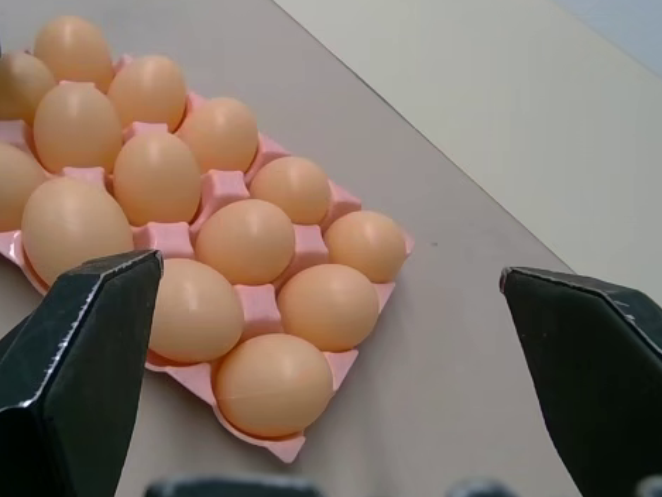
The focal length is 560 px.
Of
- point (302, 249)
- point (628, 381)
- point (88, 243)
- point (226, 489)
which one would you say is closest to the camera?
point (226, 489)

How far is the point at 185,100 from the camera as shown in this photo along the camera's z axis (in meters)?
0.29

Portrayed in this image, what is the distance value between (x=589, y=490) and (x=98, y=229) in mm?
177

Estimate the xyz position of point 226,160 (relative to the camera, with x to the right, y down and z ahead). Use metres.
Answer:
(-0.052, -0.044, 0.274)

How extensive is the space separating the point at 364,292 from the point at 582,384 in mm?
163

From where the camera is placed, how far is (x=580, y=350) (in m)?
0.08

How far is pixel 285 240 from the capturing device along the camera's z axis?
0.798 feet

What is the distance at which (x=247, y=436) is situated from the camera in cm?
20.5

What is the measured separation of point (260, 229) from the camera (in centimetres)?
23.7

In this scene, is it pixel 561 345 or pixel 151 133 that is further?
pixel 151 133

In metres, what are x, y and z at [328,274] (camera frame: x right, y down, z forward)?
(-0.002, 0.011, 0.243)

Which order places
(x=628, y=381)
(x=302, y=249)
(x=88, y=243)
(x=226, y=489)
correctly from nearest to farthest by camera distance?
(x=226, y=489), (x=628, y=381), (x=88, y=243), (x=302, y=249)

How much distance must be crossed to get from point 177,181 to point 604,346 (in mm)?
200

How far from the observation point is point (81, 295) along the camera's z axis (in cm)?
6.9

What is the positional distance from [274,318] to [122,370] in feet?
0.50

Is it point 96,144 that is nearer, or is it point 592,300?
point 592,300

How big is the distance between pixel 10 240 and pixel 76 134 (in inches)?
2.34

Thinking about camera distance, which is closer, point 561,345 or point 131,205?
point 561,345

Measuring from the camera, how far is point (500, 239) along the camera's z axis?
35.0cm

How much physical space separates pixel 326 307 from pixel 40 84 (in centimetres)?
16.8

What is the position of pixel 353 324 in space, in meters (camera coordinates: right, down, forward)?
(0.009, 0.032, 0.237)

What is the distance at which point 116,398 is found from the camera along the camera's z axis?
75mm

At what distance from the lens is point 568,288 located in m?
0.08
